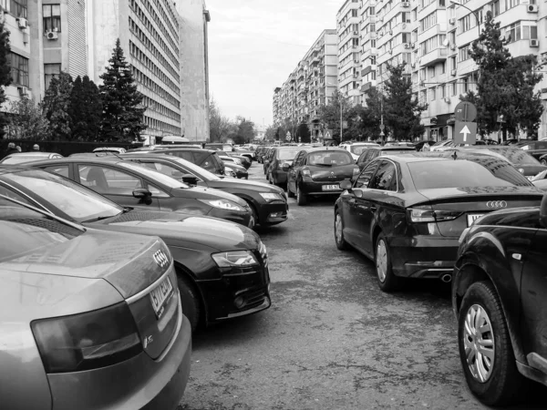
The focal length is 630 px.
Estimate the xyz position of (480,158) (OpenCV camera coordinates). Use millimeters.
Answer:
(2457, -545, 7457)

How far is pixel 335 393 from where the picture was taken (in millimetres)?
4113

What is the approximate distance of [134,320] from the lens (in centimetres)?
259

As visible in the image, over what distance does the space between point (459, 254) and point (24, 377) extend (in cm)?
296

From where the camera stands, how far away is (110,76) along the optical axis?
54438 mm

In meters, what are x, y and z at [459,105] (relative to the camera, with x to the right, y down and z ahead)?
(6.16, -3.31, 20.89)

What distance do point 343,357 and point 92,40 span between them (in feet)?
229

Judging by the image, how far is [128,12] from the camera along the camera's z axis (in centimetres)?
7188

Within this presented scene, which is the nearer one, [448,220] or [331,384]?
[331,384]

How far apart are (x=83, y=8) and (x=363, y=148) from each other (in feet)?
118

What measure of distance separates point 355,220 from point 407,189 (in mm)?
1707

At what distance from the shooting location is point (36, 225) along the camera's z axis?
3.39 m

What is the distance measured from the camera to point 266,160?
36.3 metres

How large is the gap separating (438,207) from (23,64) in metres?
41.5

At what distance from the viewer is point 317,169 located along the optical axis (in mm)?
16875

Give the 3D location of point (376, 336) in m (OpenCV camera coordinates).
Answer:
(0.88, 1.12, 5.35)

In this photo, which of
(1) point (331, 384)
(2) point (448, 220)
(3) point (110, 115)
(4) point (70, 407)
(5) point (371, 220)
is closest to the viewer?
(4) point (70, 407)

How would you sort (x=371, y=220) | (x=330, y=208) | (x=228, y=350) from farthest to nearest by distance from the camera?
(x=330, y=208) > (x=371, y=220) > (x=228, y=350)

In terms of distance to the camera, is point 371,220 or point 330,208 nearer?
point 371,220

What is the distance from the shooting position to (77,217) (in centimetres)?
540

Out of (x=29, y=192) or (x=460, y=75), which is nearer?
(x=29, y=192)

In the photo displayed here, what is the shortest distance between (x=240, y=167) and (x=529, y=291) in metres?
22.0

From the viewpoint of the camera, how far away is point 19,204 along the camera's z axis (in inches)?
148
